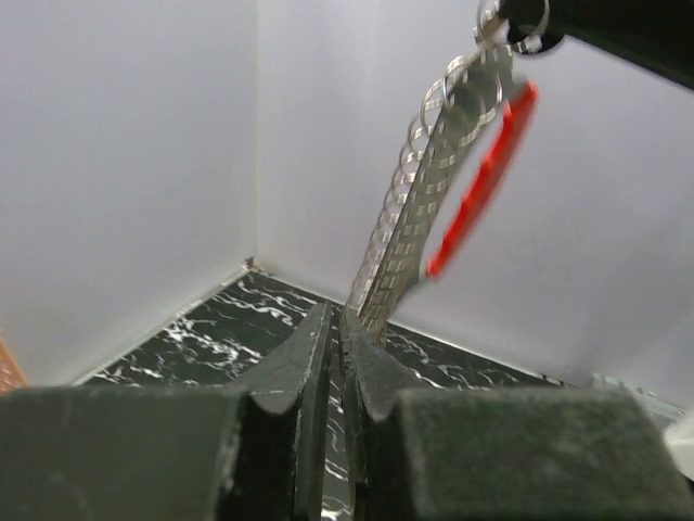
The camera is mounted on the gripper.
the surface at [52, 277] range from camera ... 23.5 in.
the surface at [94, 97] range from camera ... 22.8 in.
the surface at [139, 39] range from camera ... 23.9 in.
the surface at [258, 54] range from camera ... 31.7 in.
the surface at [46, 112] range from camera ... 21.0 in.
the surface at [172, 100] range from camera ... 27.1 in.
